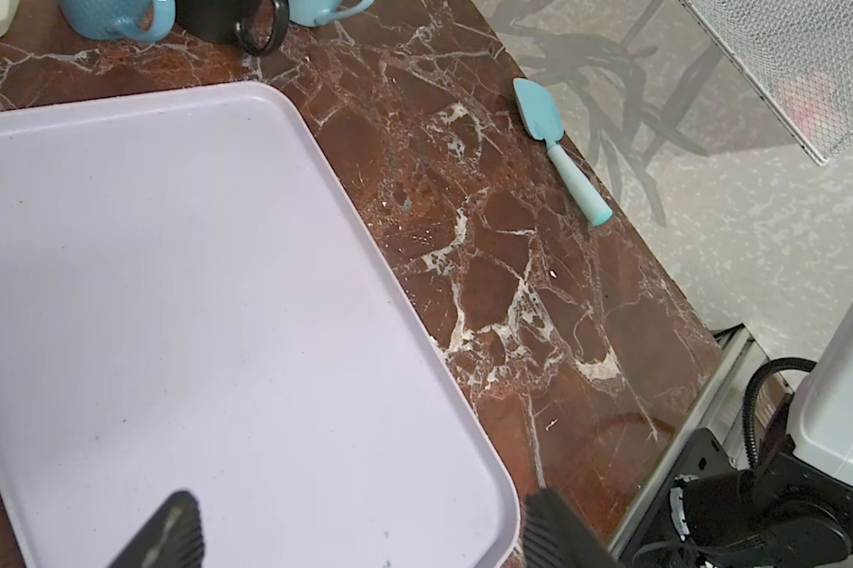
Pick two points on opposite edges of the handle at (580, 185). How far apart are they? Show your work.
Physical size ≈ 10.5 cm
Opposite edges: (554, 143), (604, 222)
Size in the image = √((604 − 554)² + (222 − 143)²) = 93 px
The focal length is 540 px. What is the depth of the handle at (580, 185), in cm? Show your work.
Distance from the camera = focal length × physical size / size in the image = 540 × 10.5 / 93 = 61.0 cm
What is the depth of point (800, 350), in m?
0.650
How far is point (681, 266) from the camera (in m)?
0.723
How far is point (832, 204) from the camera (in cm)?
59.4
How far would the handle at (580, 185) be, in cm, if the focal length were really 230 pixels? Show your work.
Distance from the camera = focal length × physical size / size in the image = 230 × 10.5 / 93 = 26.0 cm
